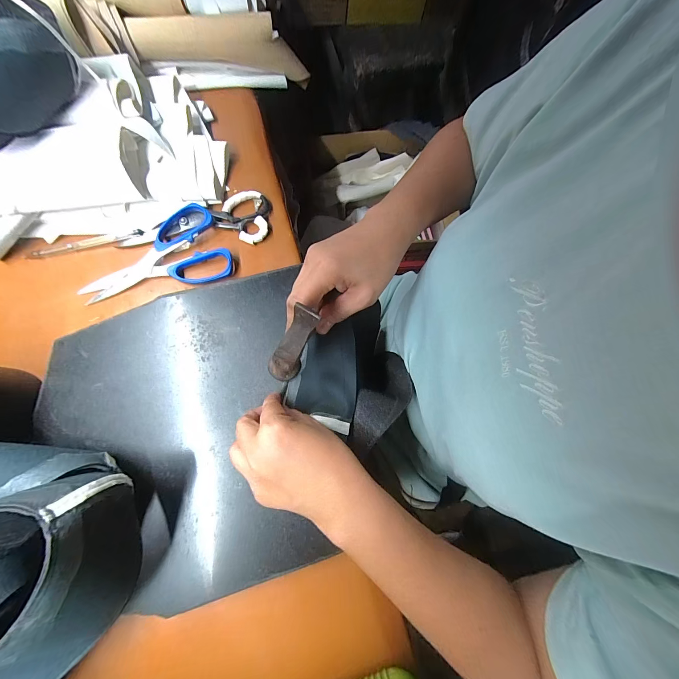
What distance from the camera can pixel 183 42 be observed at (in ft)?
1.234

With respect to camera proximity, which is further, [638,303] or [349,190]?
[349,190]

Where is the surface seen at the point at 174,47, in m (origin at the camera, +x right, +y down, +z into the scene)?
(-0.215, -0.381, 0.379)

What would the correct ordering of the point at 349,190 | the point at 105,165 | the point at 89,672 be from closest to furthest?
1. the point at 89,672
2. the point at 105,165
3. the point at 349,190

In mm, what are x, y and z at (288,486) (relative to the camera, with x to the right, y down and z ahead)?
(-39, 115, 226)

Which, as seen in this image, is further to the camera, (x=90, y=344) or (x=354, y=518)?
(x=90, y=344)

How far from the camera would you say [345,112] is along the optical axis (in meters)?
0.851

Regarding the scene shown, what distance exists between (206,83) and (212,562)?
0.611 m

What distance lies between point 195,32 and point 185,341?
0.400 meters

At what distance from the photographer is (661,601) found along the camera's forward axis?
0.161 m

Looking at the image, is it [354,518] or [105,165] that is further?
[105,165]

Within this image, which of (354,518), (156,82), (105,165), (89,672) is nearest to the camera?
(354,518)

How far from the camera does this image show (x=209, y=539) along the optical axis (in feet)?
0.936

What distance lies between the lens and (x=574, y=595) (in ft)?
0.668

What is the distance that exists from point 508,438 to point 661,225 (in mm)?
156

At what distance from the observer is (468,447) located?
0.799 ft

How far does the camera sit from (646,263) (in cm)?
15.8

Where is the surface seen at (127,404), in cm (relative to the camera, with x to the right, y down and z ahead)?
(-22.5, 6.9, 30.7)

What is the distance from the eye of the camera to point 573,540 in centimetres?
19.2

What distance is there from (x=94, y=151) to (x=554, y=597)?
2.014 feet

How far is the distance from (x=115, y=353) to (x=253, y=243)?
20.3 centimetres

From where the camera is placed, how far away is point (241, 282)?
348mm

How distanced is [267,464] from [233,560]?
0.141 metres
